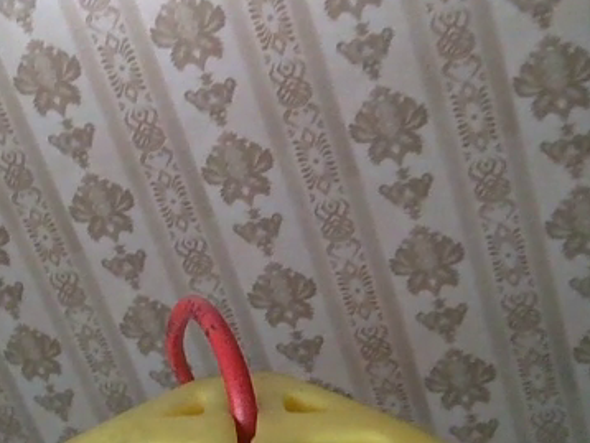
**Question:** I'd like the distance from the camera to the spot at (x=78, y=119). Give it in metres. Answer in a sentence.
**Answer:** Measured from the camera, the spot at (x=78, y=119) is 0.579 metres away.

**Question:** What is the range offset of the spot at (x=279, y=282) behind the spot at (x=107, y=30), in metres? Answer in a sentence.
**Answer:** Relative to the spot at (x=107, y=30), the spot at (x=279, y=282) is further back by 0.088 metres.

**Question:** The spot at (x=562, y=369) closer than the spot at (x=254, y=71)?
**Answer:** No

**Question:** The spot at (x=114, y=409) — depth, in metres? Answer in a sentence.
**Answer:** The depth of the spot at (x=114, y=409) is 0.704 metres.

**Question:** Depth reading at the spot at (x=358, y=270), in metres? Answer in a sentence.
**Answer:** The spot at (x=358, y=270) sits 0.624 metres from the camera.

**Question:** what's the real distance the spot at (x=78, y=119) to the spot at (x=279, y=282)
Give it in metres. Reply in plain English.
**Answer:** Straight-line distance, the spot at (x=78, y=119) to the spot at (x=279, y=282): 0.247 metres.

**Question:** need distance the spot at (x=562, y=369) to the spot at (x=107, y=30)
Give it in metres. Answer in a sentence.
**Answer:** distance from the spot at (x=562, y=369) to the spot at (x=107, y=30) is roughly 0.531 metres

